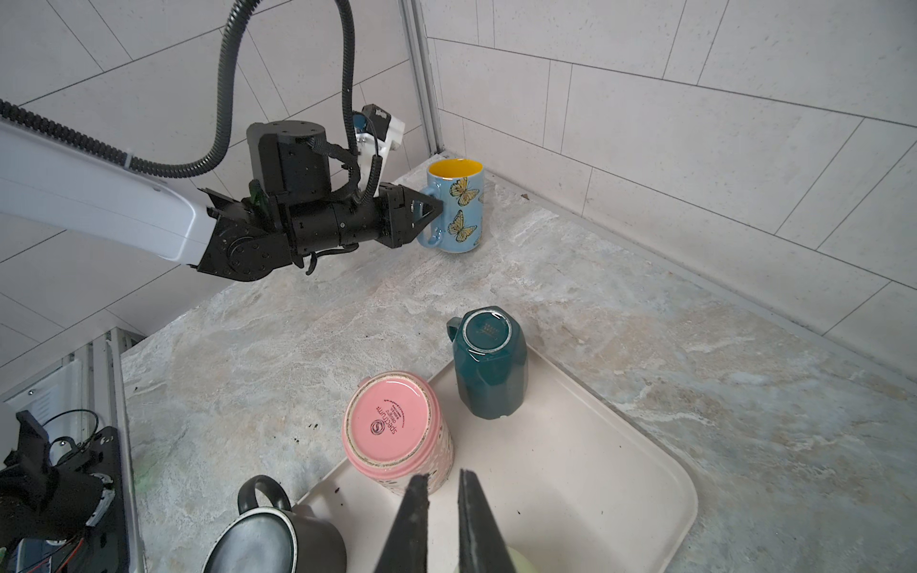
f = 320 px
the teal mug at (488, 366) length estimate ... 4.7in
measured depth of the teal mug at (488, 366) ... 11.8in
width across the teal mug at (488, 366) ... 2.8in
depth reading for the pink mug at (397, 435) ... 10.5in
